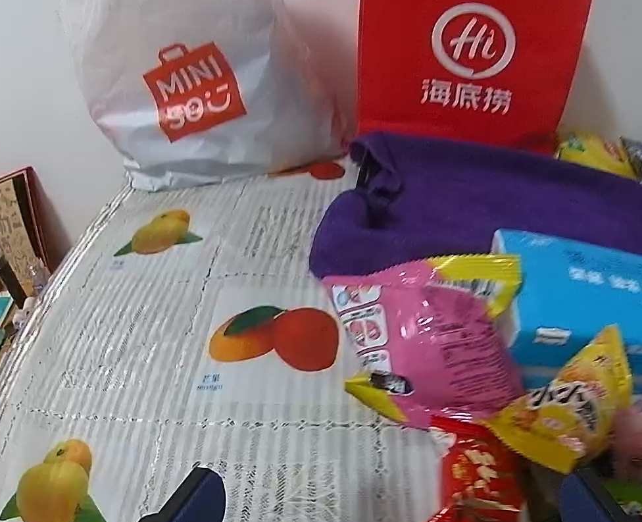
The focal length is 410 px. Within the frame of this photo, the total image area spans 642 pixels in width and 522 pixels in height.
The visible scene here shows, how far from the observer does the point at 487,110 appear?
395 millimetres

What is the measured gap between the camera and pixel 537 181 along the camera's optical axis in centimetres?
40.4

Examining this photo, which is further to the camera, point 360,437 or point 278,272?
point 278,272

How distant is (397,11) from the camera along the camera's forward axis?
13.64 inches

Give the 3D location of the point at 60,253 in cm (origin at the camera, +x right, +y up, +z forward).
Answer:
(-52.8, 4.9, 69.9)

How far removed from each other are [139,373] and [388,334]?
0.16 metres

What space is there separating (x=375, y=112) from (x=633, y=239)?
30.2 centimetres

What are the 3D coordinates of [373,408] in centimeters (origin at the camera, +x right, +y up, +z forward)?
(2.7, -7.7, 20.0)

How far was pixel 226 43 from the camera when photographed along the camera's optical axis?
1.080 feet

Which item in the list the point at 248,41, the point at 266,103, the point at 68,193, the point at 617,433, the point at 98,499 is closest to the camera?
the point at 617,433

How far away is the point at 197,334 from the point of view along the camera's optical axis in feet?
0.85

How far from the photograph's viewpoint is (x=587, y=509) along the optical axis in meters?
0.07

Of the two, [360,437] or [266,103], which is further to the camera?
[266,103]

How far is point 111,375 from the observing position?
0.774 ft

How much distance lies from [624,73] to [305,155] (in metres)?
0.47

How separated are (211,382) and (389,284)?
0.12m

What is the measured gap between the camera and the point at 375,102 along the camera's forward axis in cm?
41.4
